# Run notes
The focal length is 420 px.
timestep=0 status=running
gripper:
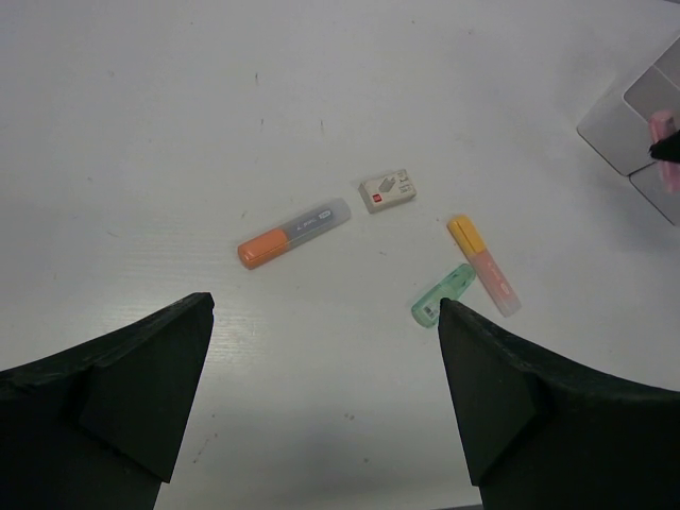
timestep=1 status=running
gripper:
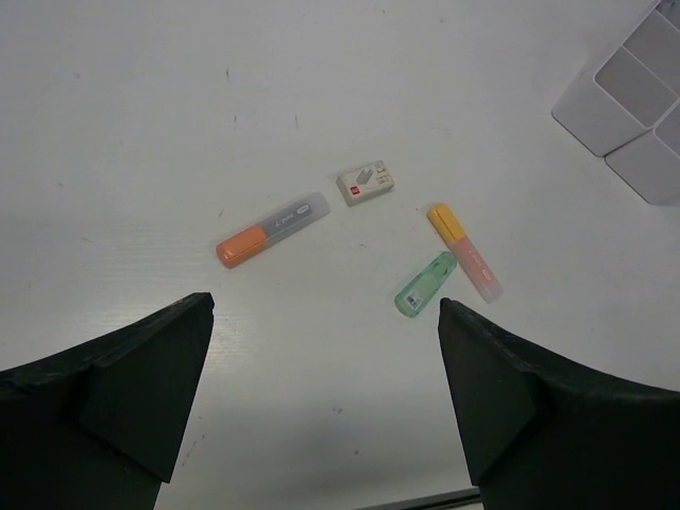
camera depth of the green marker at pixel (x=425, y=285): 42 cm
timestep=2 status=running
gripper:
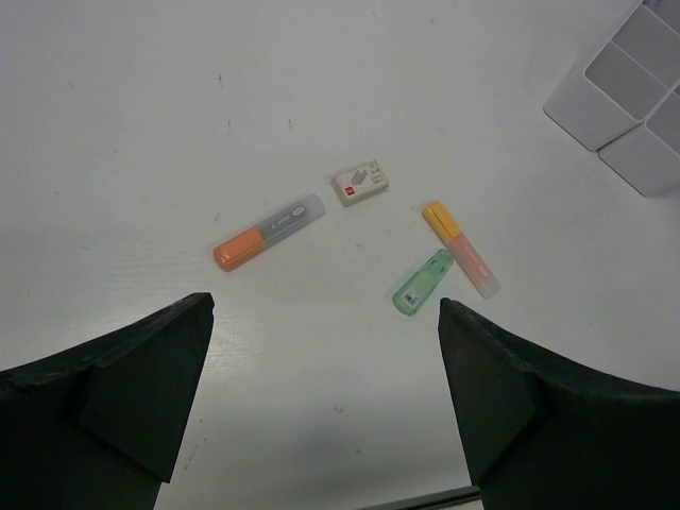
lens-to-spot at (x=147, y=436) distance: 10 cm
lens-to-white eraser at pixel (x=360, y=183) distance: 43 cm
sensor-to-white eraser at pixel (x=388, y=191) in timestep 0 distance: 43 cm
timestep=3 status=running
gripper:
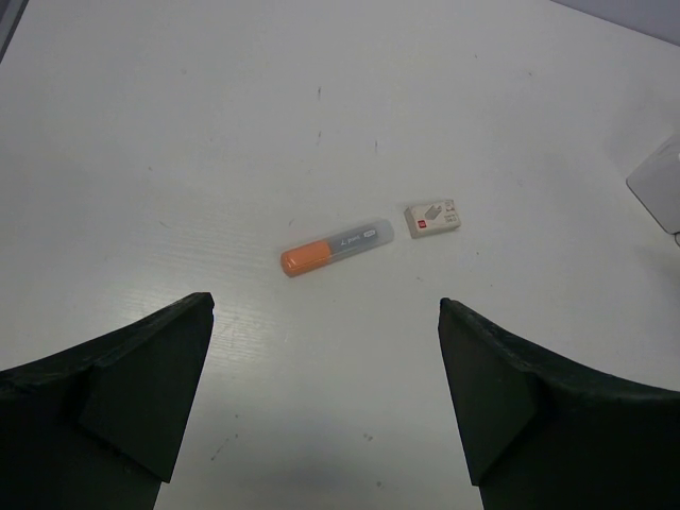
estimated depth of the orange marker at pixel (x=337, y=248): 40 cm
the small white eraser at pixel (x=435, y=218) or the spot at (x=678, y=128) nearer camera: The small white eraser at pixel (x=435, y=218)
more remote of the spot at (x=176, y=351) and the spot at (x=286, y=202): The spot at (x=286, y=202)
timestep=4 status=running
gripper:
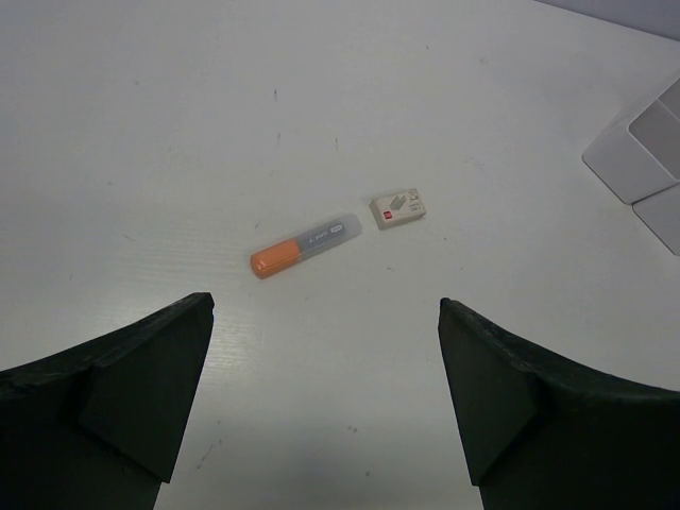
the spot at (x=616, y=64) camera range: 64 cm
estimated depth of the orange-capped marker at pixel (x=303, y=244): 40 cm
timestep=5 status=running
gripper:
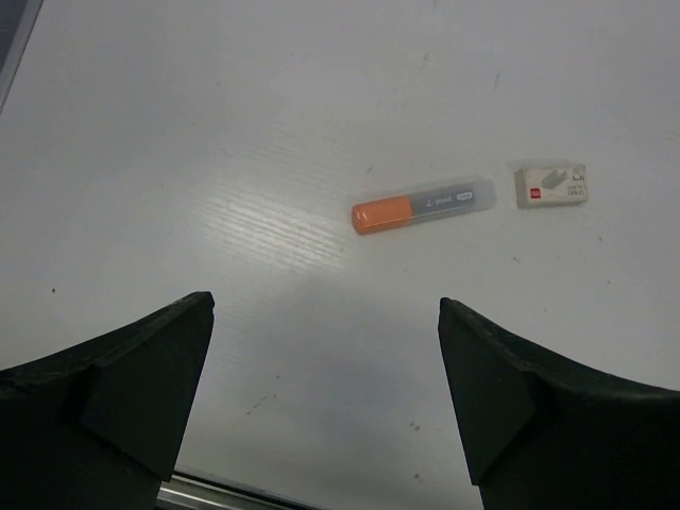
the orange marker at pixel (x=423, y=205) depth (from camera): 33 cm
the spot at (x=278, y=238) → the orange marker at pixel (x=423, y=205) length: 12 cm
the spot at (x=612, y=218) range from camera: 35 cm
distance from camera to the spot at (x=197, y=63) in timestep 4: 45 cm
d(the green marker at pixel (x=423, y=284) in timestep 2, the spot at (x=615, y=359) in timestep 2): 25 cm
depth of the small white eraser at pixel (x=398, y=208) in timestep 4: 44 cm
